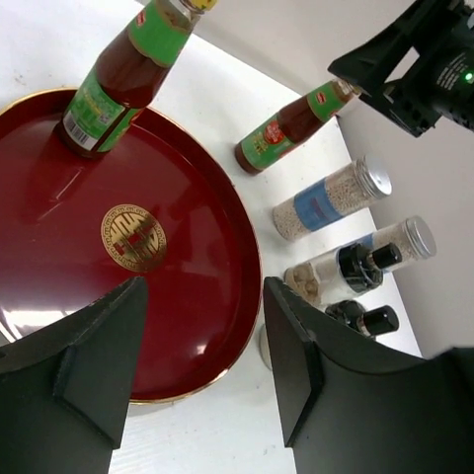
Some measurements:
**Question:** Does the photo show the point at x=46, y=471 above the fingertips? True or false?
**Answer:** False

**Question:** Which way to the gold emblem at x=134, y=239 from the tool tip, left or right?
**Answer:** left

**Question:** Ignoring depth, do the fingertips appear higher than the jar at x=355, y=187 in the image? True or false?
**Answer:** False

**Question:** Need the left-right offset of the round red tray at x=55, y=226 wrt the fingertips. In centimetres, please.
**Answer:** left by 12.9

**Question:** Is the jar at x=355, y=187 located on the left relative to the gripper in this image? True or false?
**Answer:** False

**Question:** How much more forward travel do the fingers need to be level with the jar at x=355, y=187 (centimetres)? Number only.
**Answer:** 25.8

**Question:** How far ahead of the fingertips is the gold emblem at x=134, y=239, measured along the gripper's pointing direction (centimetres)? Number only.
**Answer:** 15.5

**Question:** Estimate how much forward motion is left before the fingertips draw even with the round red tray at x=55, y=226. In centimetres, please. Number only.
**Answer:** 13.2

